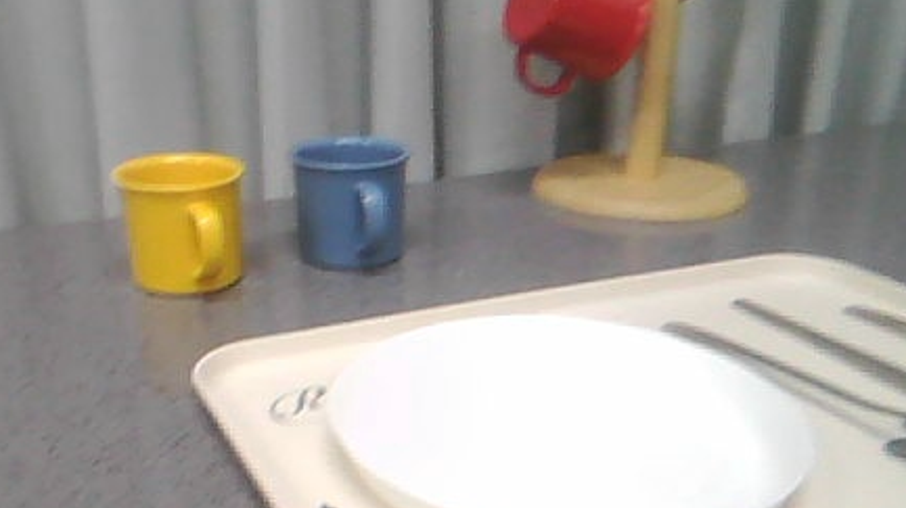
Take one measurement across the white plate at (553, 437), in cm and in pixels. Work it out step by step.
Real size ≈ 18.3 cm
Edges: (327, 403), (805, 477)
Size in pixels = √((805 - 327)² + (477 - 403)²) = 484 px
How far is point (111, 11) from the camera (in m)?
0.701
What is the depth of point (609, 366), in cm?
47.8
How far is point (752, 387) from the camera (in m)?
0.431
